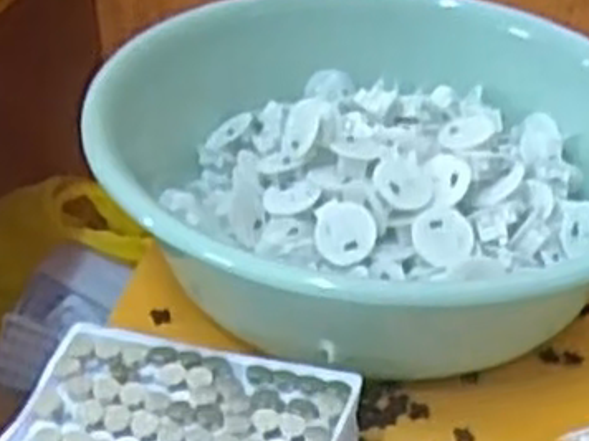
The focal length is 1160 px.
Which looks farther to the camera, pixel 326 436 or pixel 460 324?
pixel 460 324

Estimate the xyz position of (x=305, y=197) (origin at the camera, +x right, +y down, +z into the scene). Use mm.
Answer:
(6, -12, 599)

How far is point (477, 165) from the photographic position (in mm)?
588

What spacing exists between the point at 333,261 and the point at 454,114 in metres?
0.123

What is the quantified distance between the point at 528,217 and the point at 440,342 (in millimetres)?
96

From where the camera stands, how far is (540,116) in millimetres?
648

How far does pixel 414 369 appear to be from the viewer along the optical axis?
541 millimetres

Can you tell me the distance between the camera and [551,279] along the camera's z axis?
0.543 m

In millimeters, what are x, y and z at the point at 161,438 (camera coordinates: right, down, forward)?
(-52, 85, 453)

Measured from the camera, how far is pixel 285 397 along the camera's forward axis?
471 millimetres

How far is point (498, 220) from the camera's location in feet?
1.912

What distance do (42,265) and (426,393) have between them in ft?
1.790

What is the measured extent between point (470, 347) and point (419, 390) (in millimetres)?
32

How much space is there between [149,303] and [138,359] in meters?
0.102

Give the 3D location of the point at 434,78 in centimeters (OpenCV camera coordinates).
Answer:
(8.0, -8.1, 66.1)

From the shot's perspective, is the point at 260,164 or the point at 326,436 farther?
the point at 260,164

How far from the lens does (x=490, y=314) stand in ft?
1.752

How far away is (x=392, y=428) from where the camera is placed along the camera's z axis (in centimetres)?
52.5

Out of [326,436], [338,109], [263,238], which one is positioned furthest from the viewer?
[338,109]

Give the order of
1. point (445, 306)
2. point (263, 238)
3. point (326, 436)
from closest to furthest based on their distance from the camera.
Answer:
point (326, 436)
point (445, 306)
point (263, 238)

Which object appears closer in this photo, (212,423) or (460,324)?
(212,423)

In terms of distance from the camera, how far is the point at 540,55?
2.014ft

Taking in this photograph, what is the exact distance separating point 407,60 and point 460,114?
48 millimetres
